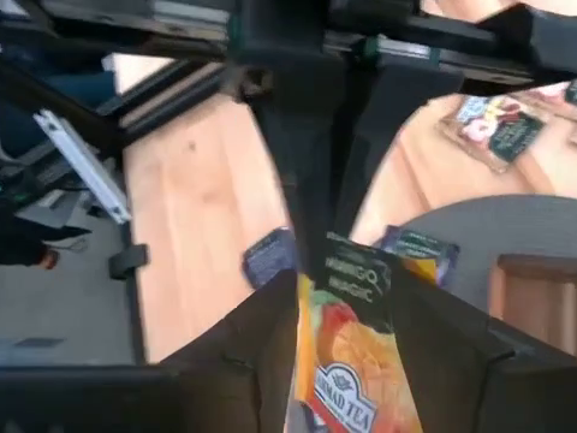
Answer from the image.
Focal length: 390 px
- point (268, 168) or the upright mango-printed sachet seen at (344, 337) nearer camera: the upright mango-printed sachet seen at (344, 337)
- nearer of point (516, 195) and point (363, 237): point (516, 195)
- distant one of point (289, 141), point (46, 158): point (46, 158)
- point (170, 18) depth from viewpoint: 12 cm
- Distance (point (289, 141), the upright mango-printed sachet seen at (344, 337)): 7 cm
